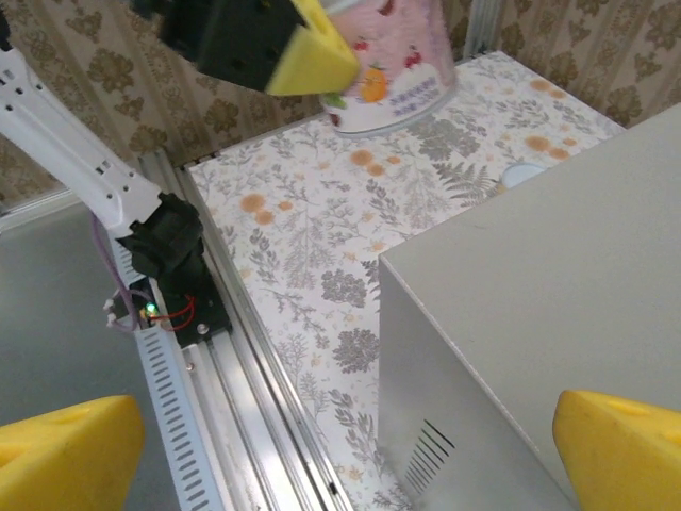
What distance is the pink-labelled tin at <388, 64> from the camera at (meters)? 0.187
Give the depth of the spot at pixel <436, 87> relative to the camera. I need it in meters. 0.202
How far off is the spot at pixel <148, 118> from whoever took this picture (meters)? 0.722
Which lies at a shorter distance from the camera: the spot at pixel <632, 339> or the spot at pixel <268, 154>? spot at pixel <632, 339>
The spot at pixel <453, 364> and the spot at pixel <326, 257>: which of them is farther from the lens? spot at pixel <326, 257>
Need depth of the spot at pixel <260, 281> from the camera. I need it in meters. 0.582
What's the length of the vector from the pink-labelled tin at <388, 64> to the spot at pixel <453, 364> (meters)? 0.133
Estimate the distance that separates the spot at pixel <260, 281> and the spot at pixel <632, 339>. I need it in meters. 0.493
